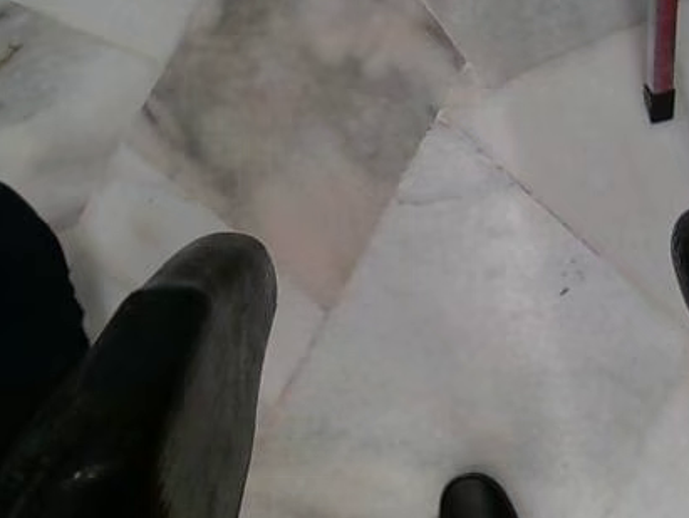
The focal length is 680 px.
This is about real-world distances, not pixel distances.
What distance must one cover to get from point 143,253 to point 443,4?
1.277 ft

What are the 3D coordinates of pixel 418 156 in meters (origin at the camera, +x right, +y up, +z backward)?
(0.071, 0.097, -0.648)

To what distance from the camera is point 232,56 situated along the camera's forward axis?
719 mm

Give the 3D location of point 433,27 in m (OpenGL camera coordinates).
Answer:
(0.087, 0.225, -0.665)

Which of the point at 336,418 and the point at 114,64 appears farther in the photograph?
the point at 114,64

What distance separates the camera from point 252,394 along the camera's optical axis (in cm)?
9.0

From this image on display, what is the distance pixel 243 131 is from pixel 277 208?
9.0 centimetres

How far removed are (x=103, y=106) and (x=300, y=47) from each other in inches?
8.84

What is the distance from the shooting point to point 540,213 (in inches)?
24.03

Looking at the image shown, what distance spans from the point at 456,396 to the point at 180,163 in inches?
14.35

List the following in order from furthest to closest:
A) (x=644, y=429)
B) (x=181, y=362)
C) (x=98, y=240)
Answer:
(x=98, y=240)
(x=644, y=429)
(x=181, y=362)

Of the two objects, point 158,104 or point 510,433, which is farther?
point 158,104

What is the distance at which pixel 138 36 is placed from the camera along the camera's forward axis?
0.754 m

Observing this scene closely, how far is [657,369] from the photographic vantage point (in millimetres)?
565

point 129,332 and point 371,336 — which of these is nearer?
point 129,332

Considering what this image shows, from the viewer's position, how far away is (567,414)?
0.578m

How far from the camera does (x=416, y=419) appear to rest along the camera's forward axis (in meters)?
0.608

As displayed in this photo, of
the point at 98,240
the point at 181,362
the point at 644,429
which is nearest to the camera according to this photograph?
the point at 181,362

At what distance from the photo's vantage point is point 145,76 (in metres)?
0.743

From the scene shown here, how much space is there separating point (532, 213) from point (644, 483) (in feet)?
0.826

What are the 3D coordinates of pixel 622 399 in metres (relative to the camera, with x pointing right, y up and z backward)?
(0.240, -0.122, -0.568)

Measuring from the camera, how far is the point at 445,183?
637mm

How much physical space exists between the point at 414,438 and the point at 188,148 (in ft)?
1.210
